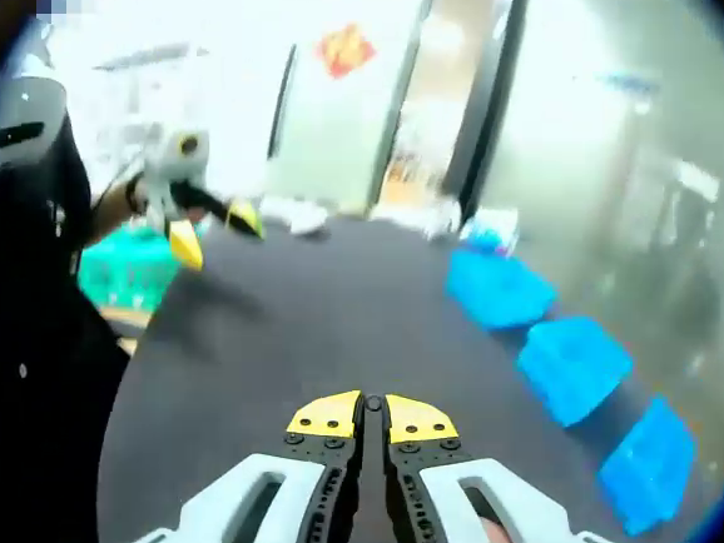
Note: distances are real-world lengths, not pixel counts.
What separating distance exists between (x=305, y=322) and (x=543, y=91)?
798 millimetres

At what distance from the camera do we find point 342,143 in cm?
154.0

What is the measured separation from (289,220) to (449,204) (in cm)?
42.3

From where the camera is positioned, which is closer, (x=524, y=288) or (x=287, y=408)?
(x=287, y=408)

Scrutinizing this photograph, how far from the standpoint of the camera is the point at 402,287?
37.8cm

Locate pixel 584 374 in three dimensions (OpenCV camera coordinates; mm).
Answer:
(314, 150, 257)

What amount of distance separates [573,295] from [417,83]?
1497 mm

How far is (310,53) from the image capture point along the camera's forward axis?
119.7 centimetres

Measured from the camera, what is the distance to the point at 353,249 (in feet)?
1.491

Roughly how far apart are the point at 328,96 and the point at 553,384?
1721mm

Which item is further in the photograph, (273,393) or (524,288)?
(524,288)

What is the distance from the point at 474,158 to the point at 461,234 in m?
0.290

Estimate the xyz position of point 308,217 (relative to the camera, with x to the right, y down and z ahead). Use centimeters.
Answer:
(-9.5, -9.7, 46.0)

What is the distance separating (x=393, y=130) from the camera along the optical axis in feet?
4.997

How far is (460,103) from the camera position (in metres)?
1.010

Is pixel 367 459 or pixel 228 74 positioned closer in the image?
pixel 367 459

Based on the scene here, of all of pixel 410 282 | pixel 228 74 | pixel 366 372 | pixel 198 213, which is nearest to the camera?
pixel 366 372

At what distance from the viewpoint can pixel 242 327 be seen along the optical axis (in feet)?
0.790

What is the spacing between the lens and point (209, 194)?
0.265m

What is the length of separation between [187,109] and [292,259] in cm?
173.2

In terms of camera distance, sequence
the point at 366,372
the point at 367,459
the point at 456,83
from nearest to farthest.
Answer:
the point at 367,459 → the point at 366,372 → the point at 456,83

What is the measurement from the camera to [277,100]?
4.350 feet

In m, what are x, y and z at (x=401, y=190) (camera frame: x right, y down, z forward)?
(0.251, -0.521, 1.641)
